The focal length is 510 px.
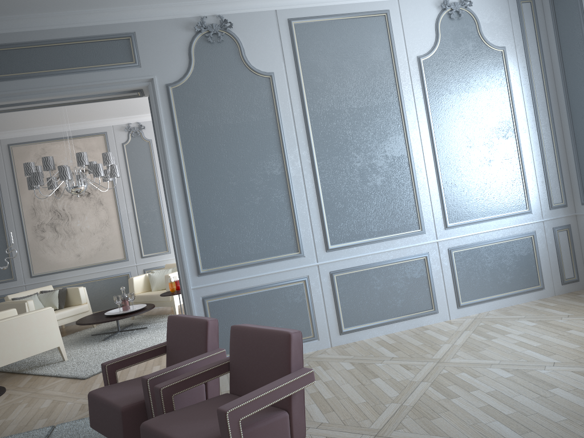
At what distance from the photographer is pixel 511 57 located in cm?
433

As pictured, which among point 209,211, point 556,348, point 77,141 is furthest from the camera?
point 77,141

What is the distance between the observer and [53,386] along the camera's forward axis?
13.6 ft

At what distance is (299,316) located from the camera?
3.91 metres

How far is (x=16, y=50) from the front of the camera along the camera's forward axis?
3.54m

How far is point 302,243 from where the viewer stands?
3924 mm

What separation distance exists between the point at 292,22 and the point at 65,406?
130 inches

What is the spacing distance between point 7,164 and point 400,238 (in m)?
5.55

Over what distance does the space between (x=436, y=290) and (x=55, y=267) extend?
525 cm

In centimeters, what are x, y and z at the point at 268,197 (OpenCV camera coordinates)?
(-18, -10, 388)

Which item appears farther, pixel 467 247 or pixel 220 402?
pixel 467 247

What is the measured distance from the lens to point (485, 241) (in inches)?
167

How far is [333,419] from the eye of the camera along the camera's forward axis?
267cm

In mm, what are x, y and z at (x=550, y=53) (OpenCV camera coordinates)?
(2247, -1366, 4404)

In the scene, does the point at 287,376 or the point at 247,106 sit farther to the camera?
the point at 247,106

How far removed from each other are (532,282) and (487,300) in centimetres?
46

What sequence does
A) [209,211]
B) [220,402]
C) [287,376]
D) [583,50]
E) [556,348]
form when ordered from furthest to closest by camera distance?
[583,50], [209,211], [556,348], [220,402], [287,376]

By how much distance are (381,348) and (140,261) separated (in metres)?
4.47

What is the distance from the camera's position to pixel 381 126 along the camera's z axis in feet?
13.4

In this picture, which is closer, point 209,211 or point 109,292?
point 209,211

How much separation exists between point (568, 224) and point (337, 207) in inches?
82.6

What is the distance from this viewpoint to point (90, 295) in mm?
7029

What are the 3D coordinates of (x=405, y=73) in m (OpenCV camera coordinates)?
(0.92, -1.12, 4.13)
